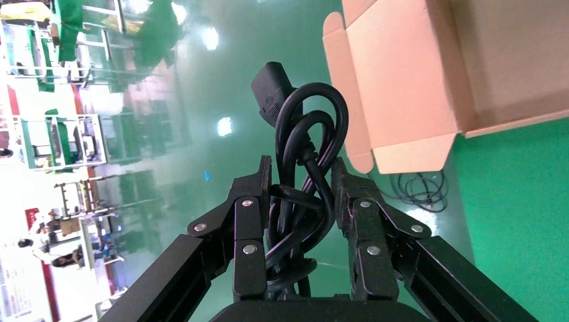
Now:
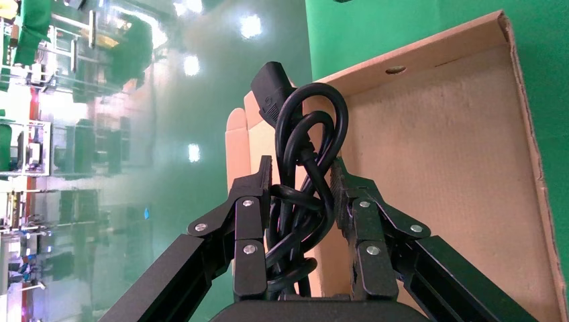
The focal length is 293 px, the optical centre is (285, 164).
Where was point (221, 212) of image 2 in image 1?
on the gripper
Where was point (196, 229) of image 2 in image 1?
on the gripper
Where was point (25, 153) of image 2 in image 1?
[82, 146]
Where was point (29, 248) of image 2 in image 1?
[103, 229]
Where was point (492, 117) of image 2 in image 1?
out of view
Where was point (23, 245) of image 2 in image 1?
[98, 227]
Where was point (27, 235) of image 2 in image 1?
[99, 218]
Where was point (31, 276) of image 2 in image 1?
[110, 253]
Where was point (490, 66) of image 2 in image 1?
out of view
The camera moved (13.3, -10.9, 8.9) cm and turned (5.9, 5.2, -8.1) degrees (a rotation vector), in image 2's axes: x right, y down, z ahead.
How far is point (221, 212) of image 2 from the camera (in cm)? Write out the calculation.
In image 1: it moves with the camera, so can't triangulate
Estimated depth ≈ 11.8 cm
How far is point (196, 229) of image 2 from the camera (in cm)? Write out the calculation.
In image 1: it moves with the camera, so can't triangulate
Estimated depth ≈ 10.8 cm
